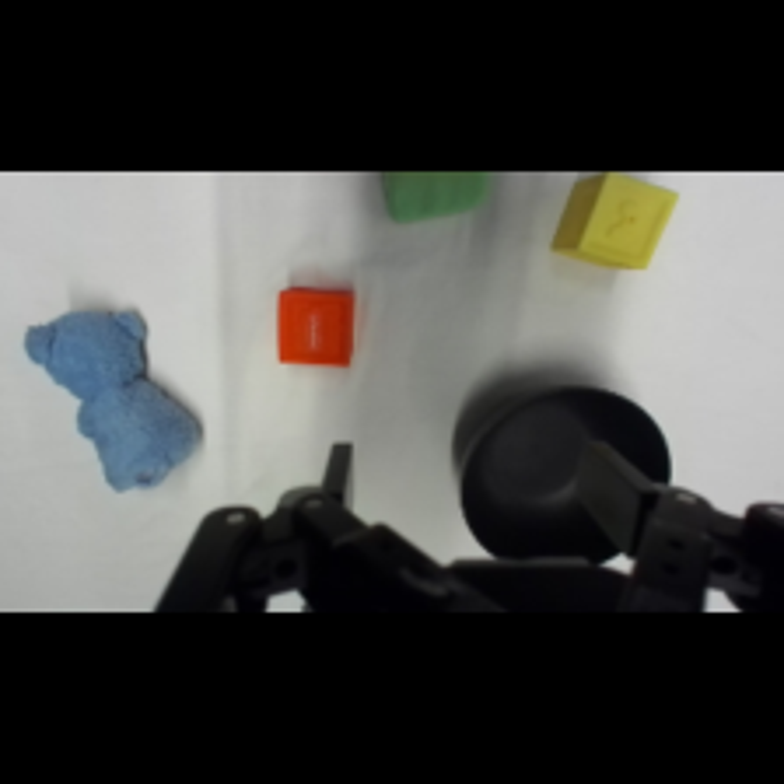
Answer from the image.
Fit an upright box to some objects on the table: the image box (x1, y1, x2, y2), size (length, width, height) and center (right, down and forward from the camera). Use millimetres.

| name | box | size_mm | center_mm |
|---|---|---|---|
| blue teddy bear | [24, 312, 200, 494] | [143, 69, 65] | [-224, 3, 357] |

